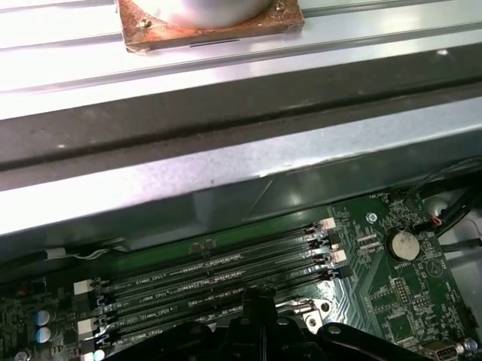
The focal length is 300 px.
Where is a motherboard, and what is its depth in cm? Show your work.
Pixel: (358, 262)
Edge pixels: (36, 276), (453, 276)
Apparent span = 453 - 36 = 417 px
True span ≈ 27.2 cm
Distance from the camera = focal length · true span / apparent span = 300 · 27.2 / 417 = 19.6 cm
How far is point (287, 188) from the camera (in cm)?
13.0
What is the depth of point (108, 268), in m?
0.183
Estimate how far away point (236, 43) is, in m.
0.262
